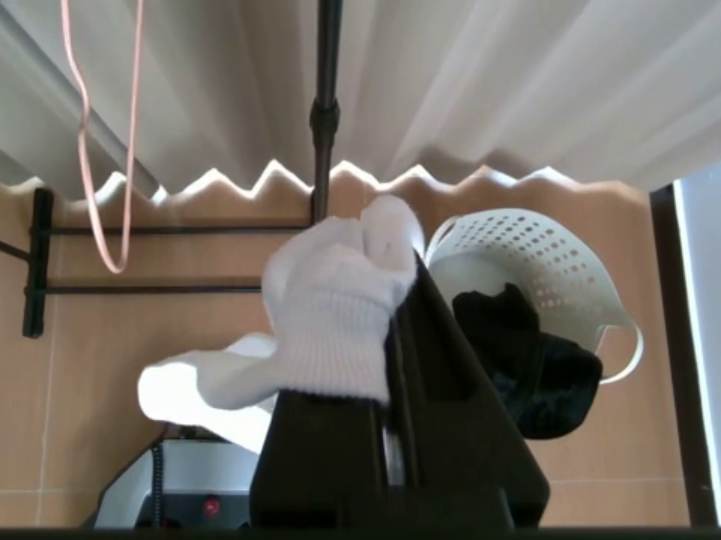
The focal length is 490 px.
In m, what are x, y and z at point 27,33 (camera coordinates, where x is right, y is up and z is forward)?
(-0.483, 0.345, 0.675)

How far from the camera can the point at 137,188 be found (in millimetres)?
1243

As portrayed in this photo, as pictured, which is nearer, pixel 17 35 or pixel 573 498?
pixel 17 35

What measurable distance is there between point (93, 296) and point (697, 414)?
163.5cm

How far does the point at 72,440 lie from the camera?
47.47 inches

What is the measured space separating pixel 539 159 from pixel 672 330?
61.4cm

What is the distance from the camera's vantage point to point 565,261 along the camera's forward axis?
1.164 m

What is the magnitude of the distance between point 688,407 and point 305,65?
131.7 centimetres

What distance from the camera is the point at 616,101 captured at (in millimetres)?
974

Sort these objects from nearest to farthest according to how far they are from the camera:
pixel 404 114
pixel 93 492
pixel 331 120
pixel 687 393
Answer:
1. pixel 331 120
2. pixel 404 114
3. pixel 93 492
4. pixel 687 393

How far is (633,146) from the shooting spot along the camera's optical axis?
120.1cm

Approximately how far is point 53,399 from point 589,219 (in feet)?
5.145

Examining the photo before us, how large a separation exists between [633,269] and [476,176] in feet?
1.711

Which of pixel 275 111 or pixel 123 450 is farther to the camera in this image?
pixel 123 450

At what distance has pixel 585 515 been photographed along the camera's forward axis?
1.310 meters

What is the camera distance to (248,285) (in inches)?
51.94

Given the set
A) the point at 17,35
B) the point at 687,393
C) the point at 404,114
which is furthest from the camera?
the point at 687,393

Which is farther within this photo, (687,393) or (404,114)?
(687,393)

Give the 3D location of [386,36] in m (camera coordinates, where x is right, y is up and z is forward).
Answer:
(0.043, 0.383, 0.803)

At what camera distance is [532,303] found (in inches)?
52.33

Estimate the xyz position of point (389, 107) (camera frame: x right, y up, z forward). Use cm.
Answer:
(5.9, 32.8, 98.8)

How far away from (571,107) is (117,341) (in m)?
1.215

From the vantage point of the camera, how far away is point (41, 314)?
124.2 centimetres
